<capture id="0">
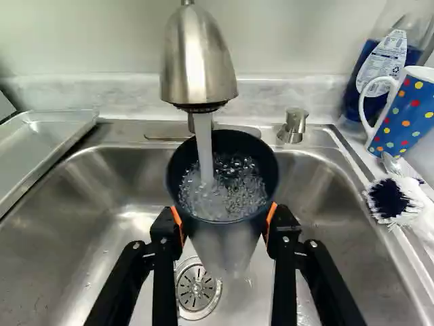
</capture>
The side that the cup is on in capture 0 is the right.
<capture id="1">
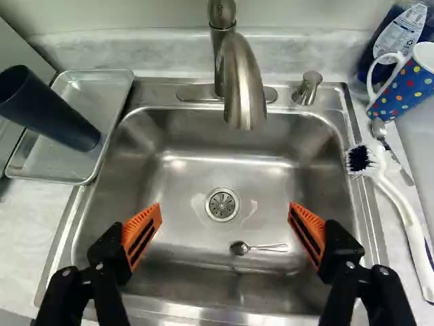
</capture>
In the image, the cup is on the left.
